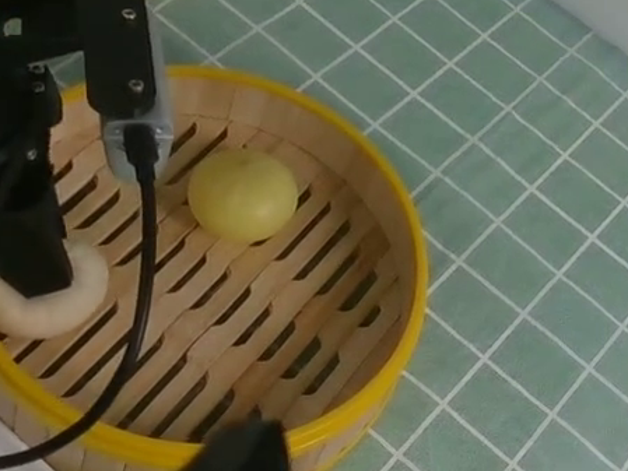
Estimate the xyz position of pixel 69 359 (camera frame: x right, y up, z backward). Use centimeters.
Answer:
(-11.2, -5.8, -62.0)

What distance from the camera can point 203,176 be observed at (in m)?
0.66

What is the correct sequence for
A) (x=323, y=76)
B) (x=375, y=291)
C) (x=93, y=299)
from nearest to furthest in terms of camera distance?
(x=93, y=299) → (x=375, y=291) → (x=323, y=76)

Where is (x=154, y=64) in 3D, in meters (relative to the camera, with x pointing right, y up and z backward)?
(-0.062, 0.067, -0.511)

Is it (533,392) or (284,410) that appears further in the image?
(533,392)

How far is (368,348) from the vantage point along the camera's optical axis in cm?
64.9

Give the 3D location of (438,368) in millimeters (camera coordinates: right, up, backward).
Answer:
(68, -73, -699)

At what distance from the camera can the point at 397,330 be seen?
0.64 meters

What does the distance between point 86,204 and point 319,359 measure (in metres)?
0.14

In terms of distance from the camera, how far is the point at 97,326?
2.074 feet

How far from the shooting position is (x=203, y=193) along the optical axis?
656 millimetres

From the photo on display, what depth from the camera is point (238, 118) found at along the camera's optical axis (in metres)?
0.70

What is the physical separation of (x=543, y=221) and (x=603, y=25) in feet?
0.60

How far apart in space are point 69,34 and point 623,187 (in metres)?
0.42

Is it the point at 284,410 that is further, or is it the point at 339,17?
the point at 339,17

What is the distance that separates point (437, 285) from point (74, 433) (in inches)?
9.89

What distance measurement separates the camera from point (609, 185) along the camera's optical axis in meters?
0.80

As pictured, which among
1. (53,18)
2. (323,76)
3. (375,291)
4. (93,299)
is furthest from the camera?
(323,76)

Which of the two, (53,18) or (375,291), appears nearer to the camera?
(53,18)

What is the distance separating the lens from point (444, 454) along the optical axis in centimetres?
66.9

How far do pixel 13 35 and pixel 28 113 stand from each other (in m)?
0.03

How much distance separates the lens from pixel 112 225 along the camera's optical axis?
0.67m

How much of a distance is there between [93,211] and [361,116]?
196 mm
